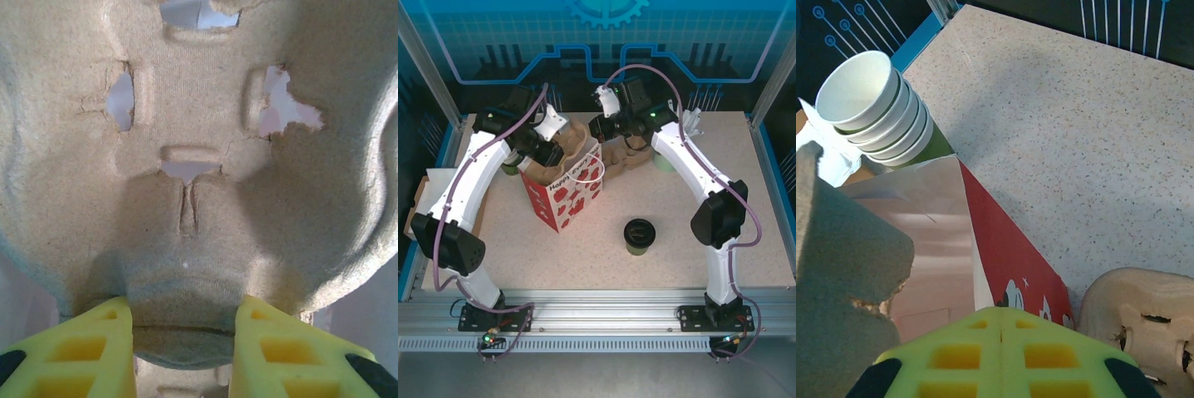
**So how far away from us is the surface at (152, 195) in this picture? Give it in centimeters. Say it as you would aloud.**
ten centimetres

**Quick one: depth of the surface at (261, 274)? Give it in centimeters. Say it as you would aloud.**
nine centimetres

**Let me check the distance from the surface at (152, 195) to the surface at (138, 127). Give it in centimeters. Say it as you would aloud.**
two centimetres

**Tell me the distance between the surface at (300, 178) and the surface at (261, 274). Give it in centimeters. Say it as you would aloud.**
three centimetres

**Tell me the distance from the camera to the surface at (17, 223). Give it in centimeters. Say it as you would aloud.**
eight centimetres

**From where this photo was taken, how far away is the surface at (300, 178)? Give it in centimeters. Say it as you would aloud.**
nine centimetres

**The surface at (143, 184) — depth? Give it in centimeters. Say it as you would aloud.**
ten centimetres

